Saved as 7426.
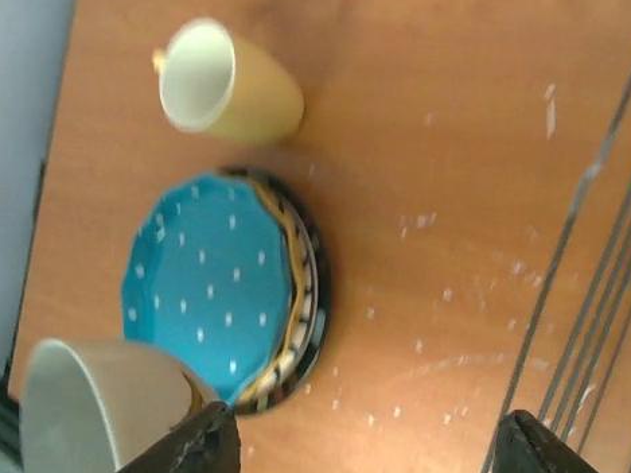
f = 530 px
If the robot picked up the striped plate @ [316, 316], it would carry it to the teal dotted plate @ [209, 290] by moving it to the left in the frame.
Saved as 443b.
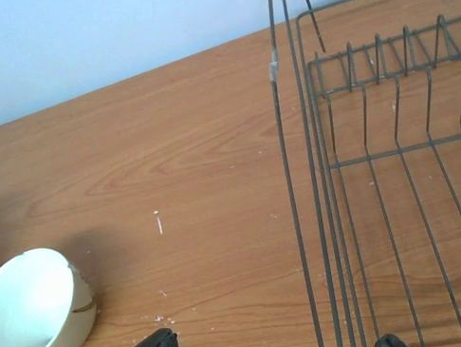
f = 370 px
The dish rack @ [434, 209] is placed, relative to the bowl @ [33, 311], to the right in this shot.
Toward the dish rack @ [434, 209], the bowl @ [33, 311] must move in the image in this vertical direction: up.
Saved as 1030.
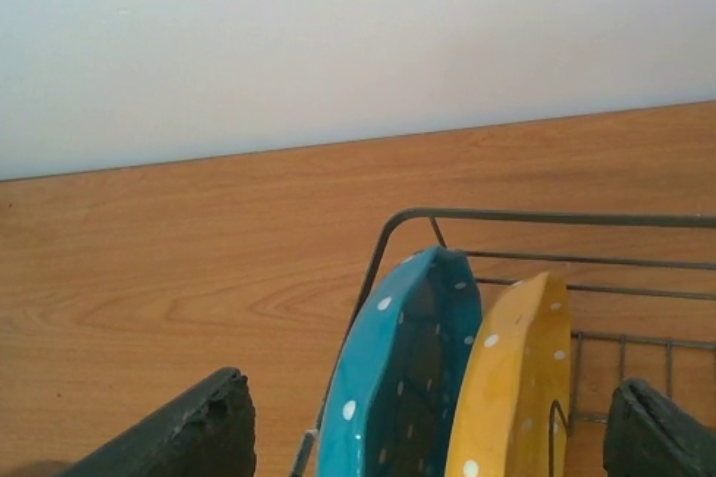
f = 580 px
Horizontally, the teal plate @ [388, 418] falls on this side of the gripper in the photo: left
